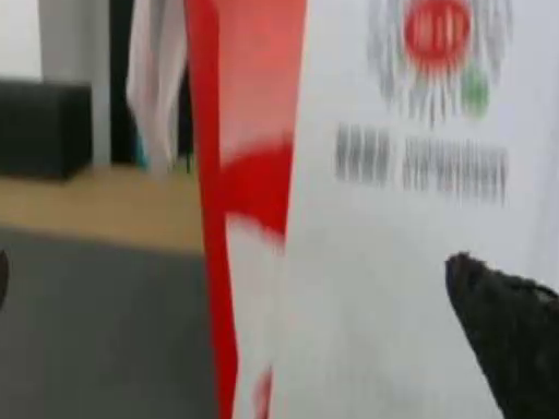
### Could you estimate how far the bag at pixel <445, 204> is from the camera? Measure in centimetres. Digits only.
21.9

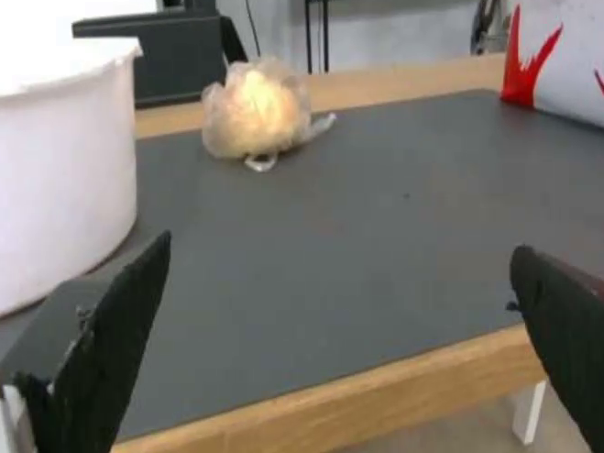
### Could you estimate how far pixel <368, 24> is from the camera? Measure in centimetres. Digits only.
316.0

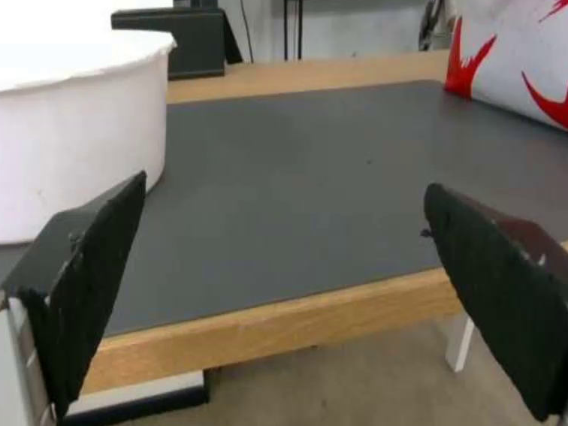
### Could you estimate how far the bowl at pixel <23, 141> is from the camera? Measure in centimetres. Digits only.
22.9

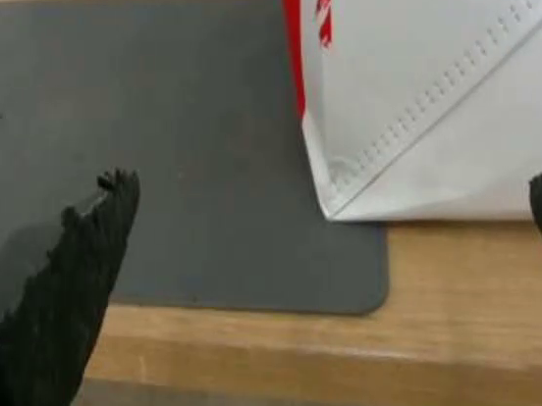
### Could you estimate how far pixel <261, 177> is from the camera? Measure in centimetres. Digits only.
31.3

